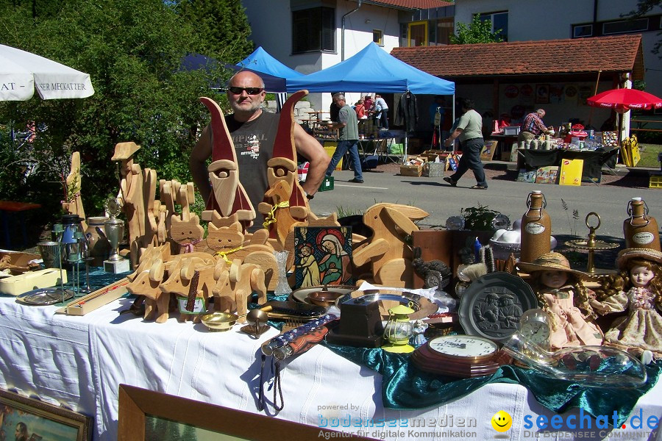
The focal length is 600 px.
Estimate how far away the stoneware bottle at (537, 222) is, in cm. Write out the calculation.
Edge pixels: (534, 190), (532, 261)
Real size ≈ 27.8 cm
Size in the image = √((534 - 532)² + (261 - 190)²) = 71 px
Distance from the camera = focal length × real size / size in the image = 600 × 27.8 / 71 = 234.9 cm
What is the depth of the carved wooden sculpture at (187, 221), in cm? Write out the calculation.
Edge pixels: (173, 181), (190, 252)
Real size ≈ 33.8 cm
Size in the image = √((190 - 173)² + (252 - 181)²) = 73 px
Distance from the camera = focal length × real size / size in the image = 600 × 33.8 / 73 = 277.8 cm
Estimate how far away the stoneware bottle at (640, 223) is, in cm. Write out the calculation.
Edge pixels: (637, 196), (643, 248)
Real size ≈ 20.0 cm
Size in the image = √((643 - 637)² + (248 - 196)²) = 52 px
Distance from the camera = focal length × real size / size in the image = 600 × 20.0 / 52 = 230.8 cm
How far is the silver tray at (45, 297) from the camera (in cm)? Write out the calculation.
Edge pixels: (16, 298), (74, 295)
Real size ≈ 26.4 cm
Size in the image = √((74 - 16)² + (298 - 295)²) = 58 px
Distance from the camera = focal length × real size / size in the image = 600 × 26.4 / 58 = 273.1 cm
